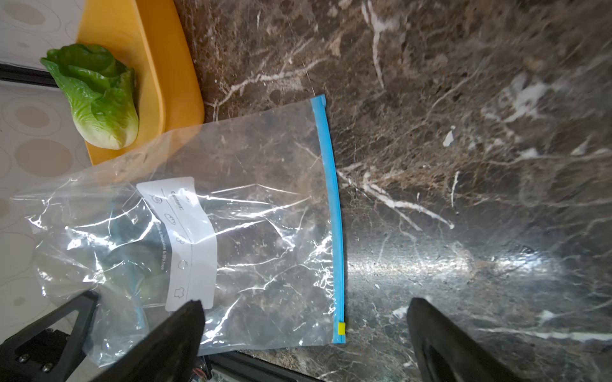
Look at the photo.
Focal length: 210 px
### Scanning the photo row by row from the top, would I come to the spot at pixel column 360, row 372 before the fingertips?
No

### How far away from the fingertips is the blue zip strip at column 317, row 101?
19.0 centimeters

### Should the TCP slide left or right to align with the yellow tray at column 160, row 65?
Left

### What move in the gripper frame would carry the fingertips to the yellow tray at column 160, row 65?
Left 18.4 centimeters, then up 9.8 centimeters, then forward 24.0 centimeters

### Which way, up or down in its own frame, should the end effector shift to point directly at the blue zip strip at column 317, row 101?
Up

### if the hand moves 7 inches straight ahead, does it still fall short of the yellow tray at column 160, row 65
Yes

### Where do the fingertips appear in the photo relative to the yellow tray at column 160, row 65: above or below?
Below

